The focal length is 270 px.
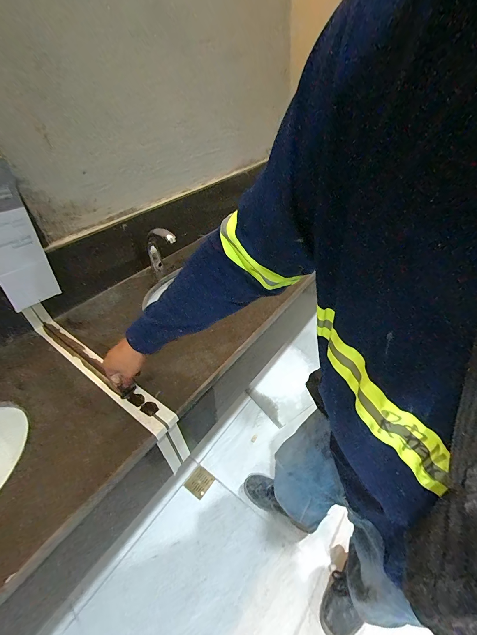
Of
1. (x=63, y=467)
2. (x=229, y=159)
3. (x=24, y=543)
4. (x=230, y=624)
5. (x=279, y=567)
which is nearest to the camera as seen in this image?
(x=24, y=543)

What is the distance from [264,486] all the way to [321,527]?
250 mm

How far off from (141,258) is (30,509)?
2.684 ft

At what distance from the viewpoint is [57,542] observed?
426mm

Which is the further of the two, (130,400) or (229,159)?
(229,159)

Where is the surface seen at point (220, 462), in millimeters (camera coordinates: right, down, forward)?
(-84, 678, 1282)

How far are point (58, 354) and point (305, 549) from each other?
1.087 m

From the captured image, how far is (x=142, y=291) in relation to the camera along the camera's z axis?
38.55 inches

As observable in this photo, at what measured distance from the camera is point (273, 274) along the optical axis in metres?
0.355

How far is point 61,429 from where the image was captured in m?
0.575

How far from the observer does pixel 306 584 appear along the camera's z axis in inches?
37.18

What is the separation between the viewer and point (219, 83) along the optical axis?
1.171m

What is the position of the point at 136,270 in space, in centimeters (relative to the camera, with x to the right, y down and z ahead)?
(-39.3, -18.2, 105.7)

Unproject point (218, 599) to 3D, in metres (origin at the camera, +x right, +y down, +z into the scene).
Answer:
(-0.069, 0.961, 0.934)

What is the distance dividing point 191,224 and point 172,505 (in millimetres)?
1204

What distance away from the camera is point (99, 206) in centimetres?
91.0

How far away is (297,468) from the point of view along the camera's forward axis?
70.3 cm

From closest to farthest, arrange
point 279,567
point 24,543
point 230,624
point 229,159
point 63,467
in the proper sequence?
point 24,543, point 63,467, point 230,624, point 279,567, point 229,159

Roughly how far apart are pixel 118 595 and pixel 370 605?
0.915m

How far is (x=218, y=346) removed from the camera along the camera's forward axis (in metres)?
0.709

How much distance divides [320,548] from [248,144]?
1.798 m

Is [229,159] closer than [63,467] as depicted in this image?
No
